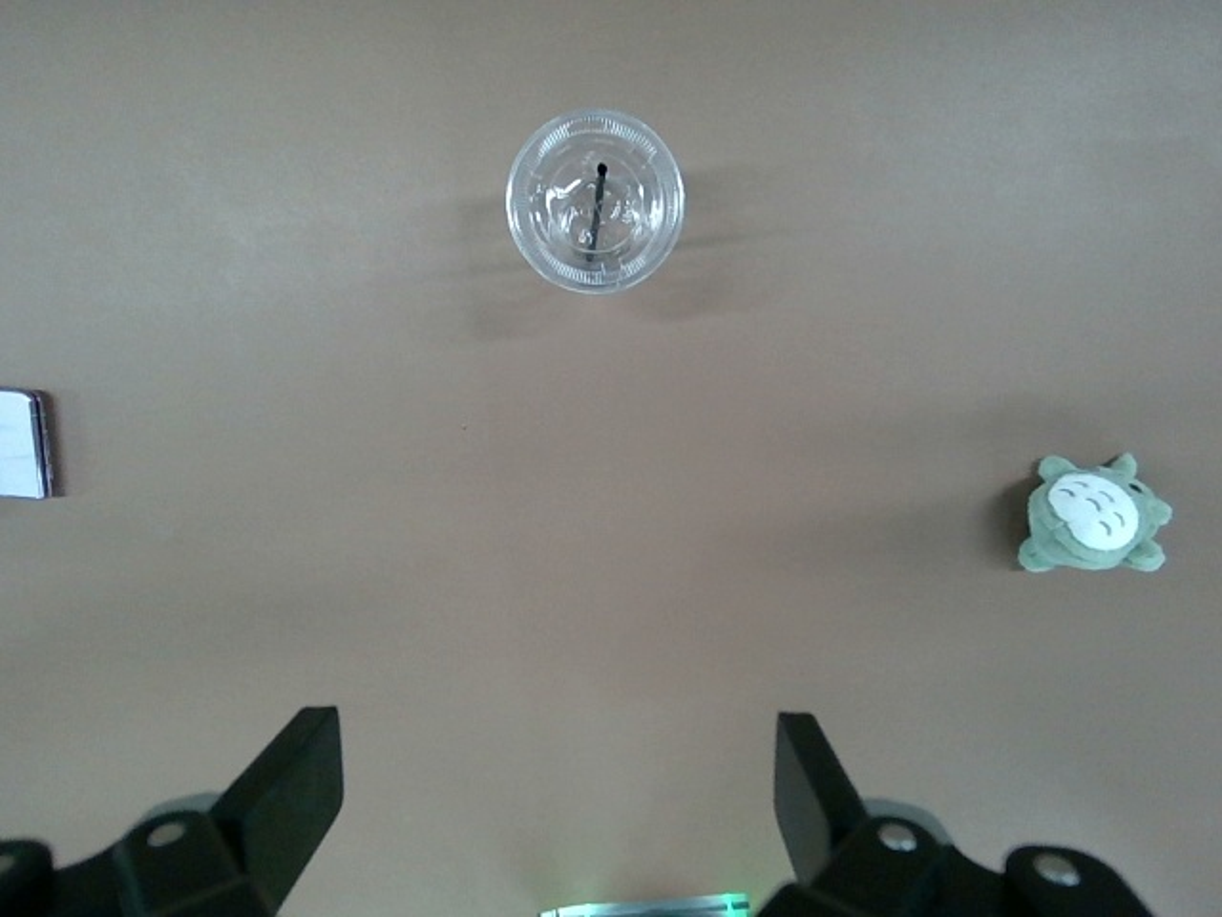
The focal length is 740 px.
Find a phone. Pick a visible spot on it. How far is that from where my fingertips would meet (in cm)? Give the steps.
Where the fingertips would meet: pixel (567, 730), depth ≈ 16.4 cm
Phone: pixel (23, 446), depth ≈ 56.9 cm
Forward = object depth - fingertip depth = 56.9 - 16.4 = 40.5 cm
Right of the fingertips ≈ -45.0 cm
Down from the fingertips ≈ -7.2 cm
Total distance = √(forward² + right² + down²) = √(40.5² + (-45.0)² + (-7.2)²) = 61.0 cm
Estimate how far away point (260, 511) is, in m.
0.598
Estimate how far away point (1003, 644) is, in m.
0.623
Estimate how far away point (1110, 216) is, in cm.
54.4
